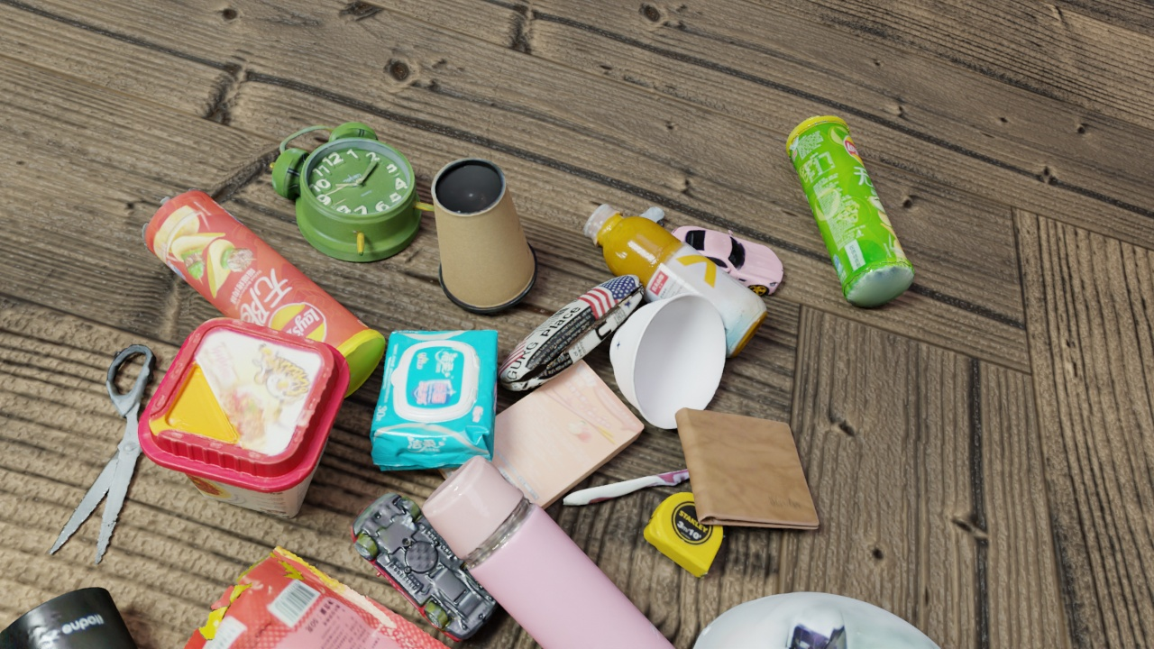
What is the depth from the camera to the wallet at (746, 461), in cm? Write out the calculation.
Opposite edges: (676, 414), (817, 528)
Physical size parallel to the image plane ≈ 15.1 cm
Size in pixels = √((817 − 676)² + (528 − 414)²) = 181 px
Focal length ≈ 830 px
Distance from the camera = focal length × physical size / size in pixels = 830 × 15.1 / 181 = 69.2 cm
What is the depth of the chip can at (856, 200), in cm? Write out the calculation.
Opposite edges: (804, 120), (887, 302)
Physical size parallel to the image plane ≈ 21.3 cm
Size in pixels = √((887 − 804)² + (302 − 120)²) = 200 px
Distance from the camera = focal length × physical size / size in pixels = 830 × 21.3 / 200 = 88.4 cm
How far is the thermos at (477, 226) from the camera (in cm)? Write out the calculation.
Opposite edges: (447, 164), (503, 310)
Physical size parallel to the image plane ≈ 13.7 cm
Size in pixels = √((503 − 447)² + (310 − 164)²) = 156 px
Distance from the camera = focal length × physical size / size in pixels = 830 × 13.7 / 156 = 72.9 cm
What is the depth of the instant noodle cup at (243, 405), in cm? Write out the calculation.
Opposite edges: (273, 329), (208, 496)
Physical size parallel to the image plane ≈ 12.8 cm
Size in pixels = √((273 − 208)² + (496 − 329)²) = 179 px
Distance from the camera = focal length × physical size / size in pixels = 830 × 12.8 / 179 = 59.4 cm
